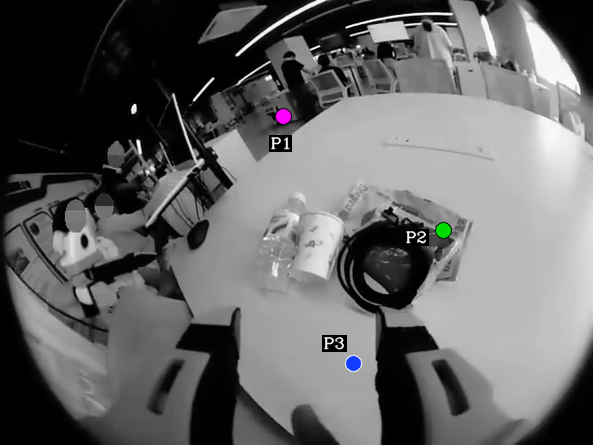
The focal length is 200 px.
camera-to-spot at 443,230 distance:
19.4 centimetres
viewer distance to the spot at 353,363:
17.0 centimetres
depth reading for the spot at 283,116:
395.3 centimetres
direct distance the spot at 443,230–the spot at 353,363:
18.8 centimetres
